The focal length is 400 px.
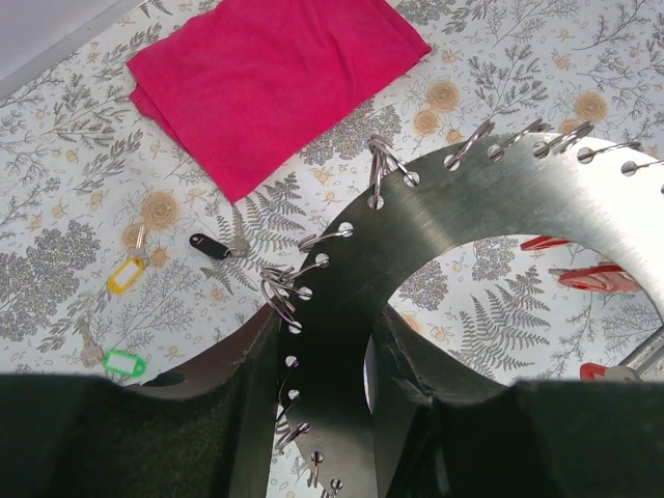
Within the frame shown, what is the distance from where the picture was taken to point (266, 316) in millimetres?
118

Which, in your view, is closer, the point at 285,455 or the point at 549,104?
the point at 285,455

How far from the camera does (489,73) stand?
0.495 m

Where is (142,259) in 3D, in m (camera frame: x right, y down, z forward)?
(-0.221, 0.006, 0.463)

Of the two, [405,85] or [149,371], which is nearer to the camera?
[149,371]

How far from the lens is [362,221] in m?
0.112

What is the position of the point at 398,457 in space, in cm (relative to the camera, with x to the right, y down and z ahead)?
(1.3, 4.1, 8.0)

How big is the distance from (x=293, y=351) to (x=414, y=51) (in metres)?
0.469

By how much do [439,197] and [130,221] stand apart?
44.9 cm

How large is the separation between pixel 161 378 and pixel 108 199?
1.537ft

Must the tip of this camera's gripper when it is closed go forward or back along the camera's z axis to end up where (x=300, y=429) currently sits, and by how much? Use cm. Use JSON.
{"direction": "back", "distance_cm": 2.5}

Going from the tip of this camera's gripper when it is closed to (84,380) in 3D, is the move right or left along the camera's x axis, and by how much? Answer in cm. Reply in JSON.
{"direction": "left", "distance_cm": 1.8}

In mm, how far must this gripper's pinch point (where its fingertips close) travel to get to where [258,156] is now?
352

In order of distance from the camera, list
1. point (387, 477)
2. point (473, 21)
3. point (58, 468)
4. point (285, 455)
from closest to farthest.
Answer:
1. point (58, 468)
2. point (387, 477)
3. point (285, 455)
4. point (473, 21)

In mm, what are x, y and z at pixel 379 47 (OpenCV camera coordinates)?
(54, -249, 482)

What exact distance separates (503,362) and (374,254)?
39.8 cm

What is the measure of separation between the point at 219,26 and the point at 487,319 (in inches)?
18.48

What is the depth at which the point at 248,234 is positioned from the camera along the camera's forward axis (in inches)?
18.38

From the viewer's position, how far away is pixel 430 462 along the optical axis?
0.198 ft

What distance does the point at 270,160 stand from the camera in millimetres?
467

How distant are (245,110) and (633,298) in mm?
497

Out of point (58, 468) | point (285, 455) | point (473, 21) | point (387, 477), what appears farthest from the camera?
point (473, 21)

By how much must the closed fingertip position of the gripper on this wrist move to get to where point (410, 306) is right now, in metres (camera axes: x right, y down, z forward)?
(0.090, 0.040, 0.308)

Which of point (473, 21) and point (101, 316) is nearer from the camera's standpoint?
point (101, 316)

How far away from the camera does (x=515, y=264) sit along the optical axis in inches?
18.26

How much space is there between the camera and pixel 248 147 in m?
0.464

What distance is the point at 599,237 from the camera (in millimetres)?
105
